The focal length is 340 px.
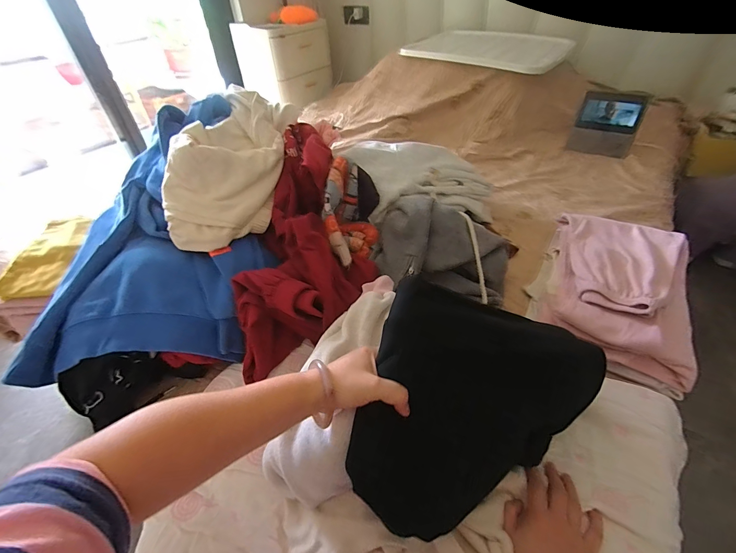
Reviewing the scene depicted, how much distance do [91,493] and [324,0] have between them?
220.8cm

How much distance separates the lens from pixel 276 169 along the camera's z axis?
63.2 centimetres

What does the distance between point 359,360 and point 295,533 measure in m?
0.23

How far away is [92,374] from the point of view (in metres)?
0.49

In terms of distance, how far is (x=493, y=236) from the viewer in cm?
67.1

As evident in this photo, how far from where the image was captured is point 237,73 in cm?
172.9

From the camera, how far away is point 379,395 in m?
0.35

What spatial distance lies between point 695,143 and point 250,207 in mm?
1540

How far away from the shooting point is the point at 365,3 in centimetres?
175.9

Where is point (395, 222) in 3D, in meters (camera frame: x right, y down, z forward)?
(0.053, -0.105, 0.658)

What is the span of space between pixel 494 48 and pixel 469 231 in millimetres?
1002

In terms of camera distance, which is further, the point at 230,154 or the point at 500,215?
the point at 500,215

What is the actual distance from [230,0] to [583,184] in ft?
5.61

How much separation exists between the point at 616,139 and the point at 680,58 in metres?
0.57

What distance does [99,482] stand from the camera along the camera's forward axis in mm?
238

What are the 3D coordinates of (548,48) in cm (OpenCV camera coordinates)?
(66.2, -83.4, 124.6)

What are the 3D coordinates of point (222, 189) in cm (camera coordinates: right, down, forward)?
(-24.9, -14.9, 58.0)

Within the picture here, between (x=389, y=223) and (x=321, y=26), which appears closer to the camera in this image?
(x=389, y=223)

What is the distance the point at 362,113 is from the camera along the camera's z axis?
53.86 inches

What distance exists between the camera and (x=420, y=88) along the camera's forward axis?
1299 millimetres

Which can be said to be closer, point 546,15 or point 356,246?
point 356,246

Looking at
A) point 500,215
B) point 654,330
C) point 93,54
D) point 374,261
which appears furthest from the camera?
point 93,54

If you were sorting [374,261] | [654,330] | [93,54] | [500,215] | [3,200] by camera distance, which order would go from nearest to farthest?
[654,330], [374,261], [500,215], [93,54], [3,200]
